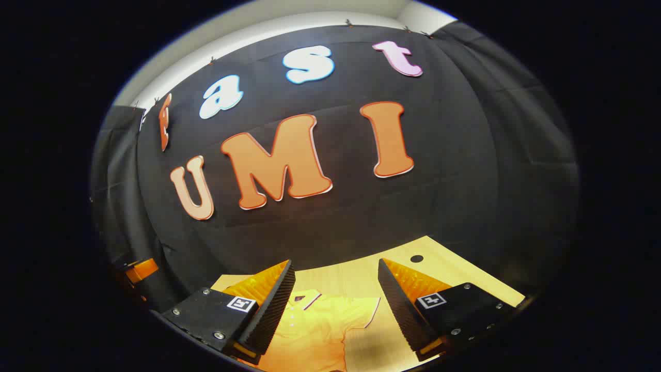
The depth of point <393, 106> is 21.2 inches.
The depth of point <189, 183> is 20.2 inches.
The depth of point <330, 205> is 24.0 inches.
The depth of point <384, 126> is 21.8 inches.
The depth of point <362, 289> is 18.5 inches.
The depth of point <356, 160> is 22.7 inches.
